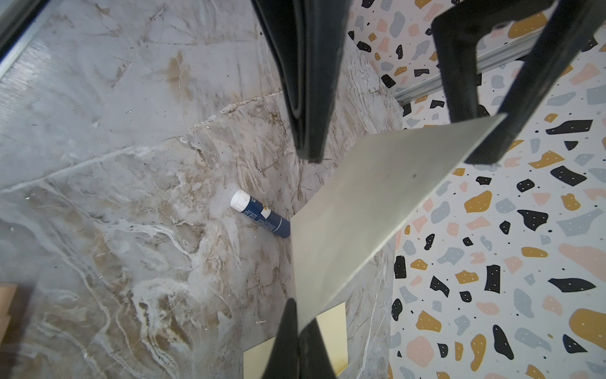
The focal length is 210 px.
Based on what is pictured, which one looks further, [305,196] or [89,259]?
[305,196]

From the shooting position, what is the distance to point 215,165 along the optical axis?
280 mm

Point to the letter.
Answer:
[361, 213]

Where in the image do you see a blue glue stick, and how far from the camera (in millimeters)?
[259, 213], 289 millimeters

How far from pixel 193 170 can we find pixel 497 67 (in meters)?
0.796

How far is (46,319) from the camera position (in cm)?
17.4

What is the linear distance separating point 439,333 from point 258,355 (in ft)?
1.431

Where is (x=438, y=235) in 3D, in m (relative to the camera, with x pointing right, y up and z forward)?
(0.365, -0.117, 0.552)

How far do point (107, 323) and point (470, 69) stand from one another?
32.8 centimetres

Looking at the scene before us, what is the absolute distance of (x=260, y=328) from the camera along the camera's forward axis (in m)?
0.298

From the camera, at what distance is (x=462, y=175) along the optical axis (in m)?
0.558

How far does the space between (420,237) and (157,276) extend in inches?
23.68

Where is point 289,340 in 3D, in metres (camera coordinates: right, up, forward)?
(-0.003, -0.046, 0.069)

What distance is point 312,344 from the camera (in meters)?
0.067

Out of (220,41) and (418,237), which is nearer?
(220,41)

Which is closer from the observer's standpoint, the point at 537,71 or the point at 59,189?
the point at 537,71

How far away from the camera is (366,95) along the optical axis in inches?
22.50

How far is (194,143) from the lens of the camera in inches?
10.47

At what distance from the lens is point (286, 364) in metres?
0.061
